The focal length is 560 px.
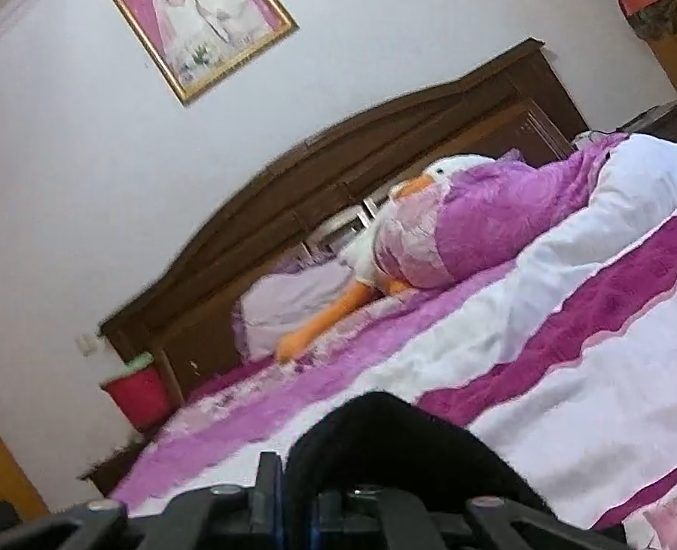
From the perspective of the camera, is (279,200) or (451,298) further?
(279,200)

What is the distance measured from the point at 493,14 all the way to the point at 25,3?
2.117m

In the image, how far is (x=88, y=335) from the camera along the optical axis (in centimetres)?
234.2

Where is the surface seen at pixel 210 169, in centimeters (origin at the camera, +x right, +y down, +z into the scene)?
(-51.4, -43.5, 221.7)

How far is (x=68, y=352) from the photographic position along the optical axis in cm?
236.3

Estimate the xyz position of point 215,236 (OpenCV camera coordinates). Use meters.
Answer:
(-0.487, -0.156, 2.200)

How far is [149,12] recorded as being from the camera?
2168mm

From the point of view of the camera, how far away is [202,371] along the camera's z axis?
2.115 meters

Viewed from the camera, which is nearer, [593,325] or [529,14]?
[593,325]

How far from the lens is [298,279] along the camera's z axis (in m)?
2.010

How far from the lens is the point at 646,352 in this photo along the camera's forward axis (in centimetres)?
37.6

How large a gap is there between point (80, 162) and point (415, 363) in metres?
2.070

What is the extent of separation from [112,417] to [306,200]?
132.6cm

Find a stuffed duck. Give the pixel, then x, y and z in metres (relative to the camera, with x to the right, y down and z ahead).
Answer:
[400, 218], at (0.129, -0.118, 1.160)

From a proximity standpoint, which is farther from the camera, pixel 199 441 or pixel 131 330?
pixel 131 330

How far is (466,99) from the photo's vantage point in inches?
81.15

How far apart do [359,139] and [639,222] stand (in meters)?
1.546

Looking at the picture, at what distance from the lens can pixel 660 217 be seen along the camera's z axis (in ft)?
2.204
